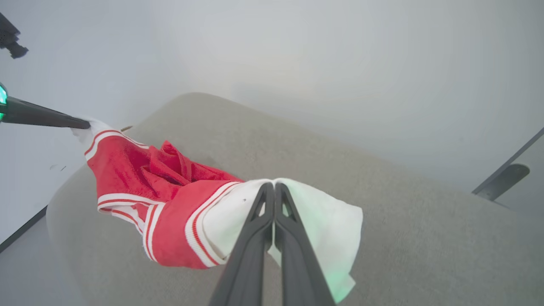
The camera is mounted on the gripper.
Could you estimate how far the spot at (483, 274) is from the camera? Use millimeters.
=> 264 mm
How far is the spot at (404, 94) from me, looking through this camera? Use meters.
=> 0.477 m
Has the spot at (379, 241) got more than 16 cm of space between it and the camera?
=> Yes
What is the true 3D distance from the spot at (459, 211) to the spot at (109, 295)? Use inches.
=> 22.6 in
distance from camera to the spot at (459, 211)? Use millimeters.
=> 329 mm
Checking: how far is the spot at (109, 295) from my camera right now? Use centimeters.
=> 31.0 cm
